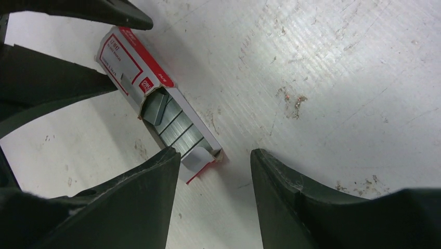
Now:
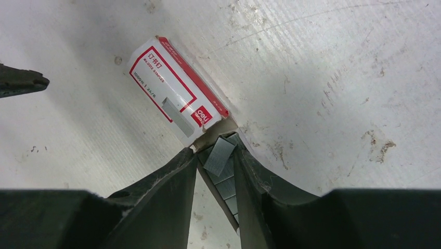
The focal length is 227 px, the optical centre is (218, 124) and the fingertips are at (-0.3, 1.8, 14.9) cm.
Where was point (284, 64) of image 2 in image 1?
[205, 38]
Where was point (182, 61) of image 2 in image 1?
[138, 44]
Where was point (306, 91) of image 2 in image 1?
[225, 59]
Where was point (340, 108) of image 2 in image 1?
[254, 69]
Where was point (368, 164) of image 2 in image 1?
[286, 121]
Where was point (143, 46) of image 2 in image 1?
[107, 35]
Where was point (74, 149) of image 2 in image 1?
[71, 134]
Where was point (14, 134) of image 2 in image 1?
[36, 127]
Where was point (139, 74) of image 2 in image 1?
[105, 57]
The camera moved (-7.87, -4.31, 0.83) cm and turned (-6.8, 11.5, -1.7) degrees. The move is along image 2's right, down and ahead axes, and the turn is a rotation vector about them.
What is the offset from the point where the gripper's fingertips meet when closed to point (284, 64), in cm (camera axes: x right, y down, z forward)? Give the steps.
Match in image 1: (205, 38)
Lens distortion: small
Corrected for the turn = (205, 38) rotated by (6.8, -11.5, 1.7) degrees = (159, 1)
Disparity in x = 159 - 284 = -125 px
Pixels from centre = 159 - 218 = -59 px
Depth = (focal length * move right - pixels from centre * move ahead) / disparity = (227 * (-7.87) - (-59) * 0.83) / (-125) = (-1786.49 - (-48.97)) / (-125) = -1737.52 / (-125) = 13.9 cm
Right of the camera = (x - centre x) * depth / focal length = (284 - 218) * 13.9 / 227 = 4.0 cm
Down from the camera = (y - centre y) * depth / focal length = (64 - 124) * 13.9 / 227 = -3.7 cm
Offset = (right, down, depth) - fingertips = (4.0, -3.7, 13.9) - (-0.3, 1.8, 14.9) = (4.3, -5.5, -1.0) cm
Would closing now pinch that exact spot? no
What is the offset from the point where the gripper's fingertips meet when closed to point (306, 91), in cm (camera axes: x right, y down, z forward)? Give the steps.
Match in image 1: (225, 59)
Lens distortion: small
Corrected for the turn = (225, 59) rotated by (6.8, -11.5, 1.7) degrees = (181, 27)
Disparity in x = 181 - 306 = -125 px
Pixels from centre = 181 - 218 = -37 px
Depth = (focal length * move right - pixels from centre * move ahead) / disparity = (227 * (-7.87) - (-37) * 0.83) / (-125) = (-1786.49 - (-30.71)) / (-125) = -1755.78 / (-125) = 14.0 cm
Right of the camera = (x - centre x) * depth / focal length = (306 - 218) * 14.0 / 227 = 5.4 cm
Down from the camera = (y - centre y) * depth / focal length = (91 - 124) * 14.0 / 227 = -2.0 cm
Offset = (right, down, depth) - fingertips = (5.4, -2.0, 14.0) - (-0.3, 1.8, 14.9) = (5.7, -3.8, -0.9) cm
Would closing now pinch that exact spot? no
